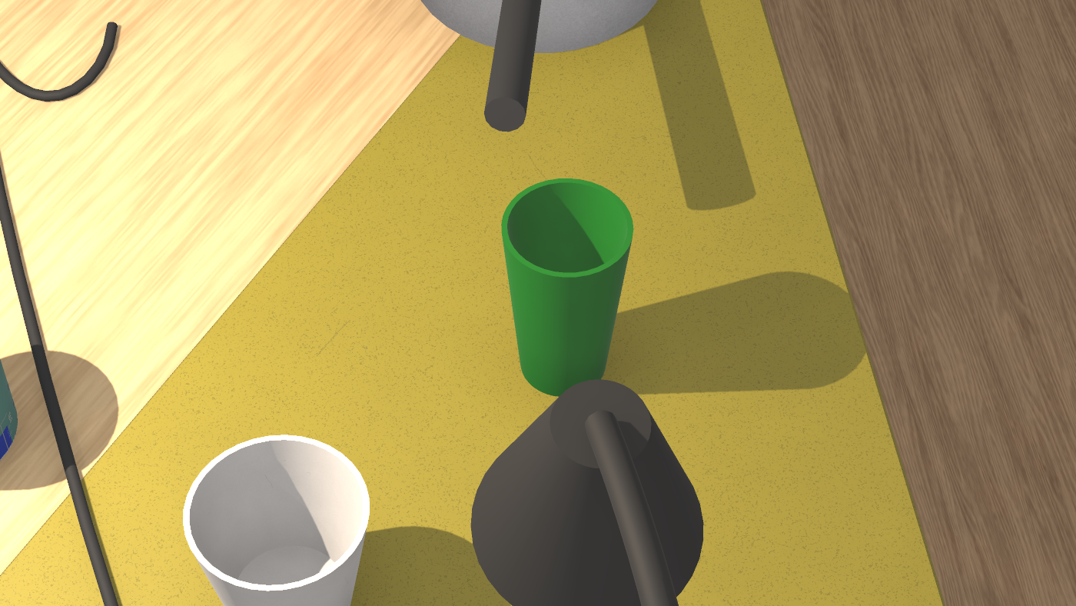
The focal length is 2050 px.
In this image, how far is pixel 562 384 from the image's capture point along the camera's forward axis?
3.576 ft

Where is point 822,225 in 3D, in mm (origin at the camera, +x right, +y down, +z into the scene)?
(164, -44, 1180)

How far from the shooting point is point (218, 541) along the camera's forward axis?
996 millimetres

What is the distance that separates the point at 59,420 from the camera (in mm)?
1079

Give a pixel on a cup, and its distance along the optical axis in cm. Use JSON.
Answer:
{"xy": [279, 523], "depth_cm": 102.3}

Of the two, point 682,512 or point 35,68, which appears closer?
point 682,512

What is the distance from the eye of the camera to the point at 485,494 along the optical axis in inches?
34.27

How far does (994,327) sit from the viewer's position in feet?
7.628

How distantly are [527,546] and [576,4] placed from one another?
0.490 metres

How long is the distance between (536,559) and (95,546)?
0.293m

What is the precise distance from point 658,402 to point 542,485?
0.290 meters

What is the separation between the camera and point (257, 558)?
3.378 ft

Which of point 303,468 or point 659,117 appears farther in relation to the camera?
point 659,117

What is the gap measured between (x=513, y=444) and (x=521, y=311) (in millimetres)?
199

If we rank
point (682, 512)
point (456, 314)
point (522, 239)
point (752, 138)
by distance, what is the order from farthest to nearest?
1. point (752, 138)
2. point (456, 314)
3. point (522, 239)
4. point (682, 512)

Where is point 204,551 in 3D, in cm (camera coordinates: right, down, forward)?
(-15.8, 11.8, 97.3)

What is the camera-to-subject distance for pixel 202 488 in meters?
0.974

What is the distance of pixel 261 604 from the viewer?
949mm
